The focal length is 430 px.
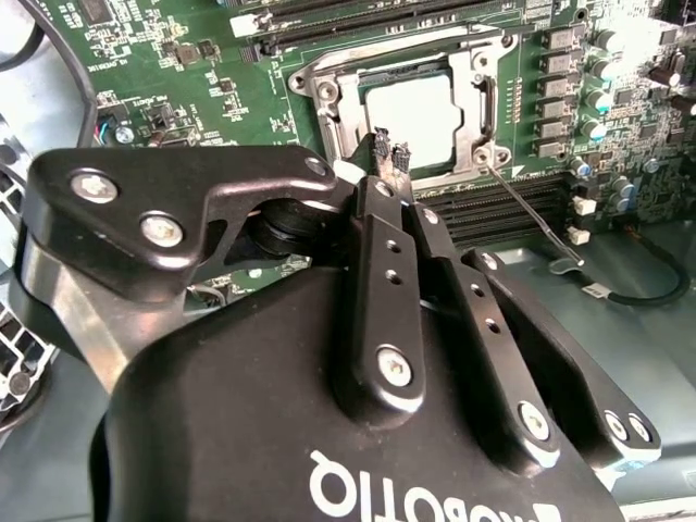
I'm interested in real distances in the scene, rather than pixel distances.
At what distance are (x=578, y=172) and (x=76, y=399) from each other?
0.951 ft

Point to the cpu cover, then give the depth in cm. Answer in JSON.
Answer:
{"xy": [479, 88], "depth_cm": 19.7}

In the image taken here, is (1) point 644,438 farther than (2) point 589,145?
No

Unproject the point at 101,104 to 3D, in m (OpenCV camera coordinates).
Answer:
(-0.110, -0.070, 0.193)

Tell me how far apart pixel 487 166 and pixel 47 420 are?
0.263m

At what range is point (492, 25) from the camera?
0.181m

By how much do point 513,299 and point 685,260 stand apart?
0.547 feet

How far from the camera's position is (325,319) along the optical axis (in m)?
0.081

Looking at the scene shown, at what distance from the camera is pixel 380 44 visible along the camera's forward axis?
0.183m

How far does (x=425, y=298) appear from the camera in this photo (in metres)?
0.109

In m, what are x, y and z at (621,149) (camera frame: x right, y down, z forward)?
(0.143, -0.057, 0.222)

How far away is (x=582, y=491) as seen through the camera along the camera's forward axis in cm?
7.7

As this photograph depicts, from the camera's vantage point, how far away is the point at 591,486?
0.259 feet

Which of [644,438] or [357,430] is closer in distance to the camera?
[357,430]

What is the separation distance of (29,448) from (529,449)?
245 millimetres

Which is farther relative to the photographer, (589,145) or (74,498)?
(589,145)

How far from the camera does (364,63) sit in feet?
0.610

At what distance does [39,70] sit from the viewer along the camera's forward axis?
0.633ft
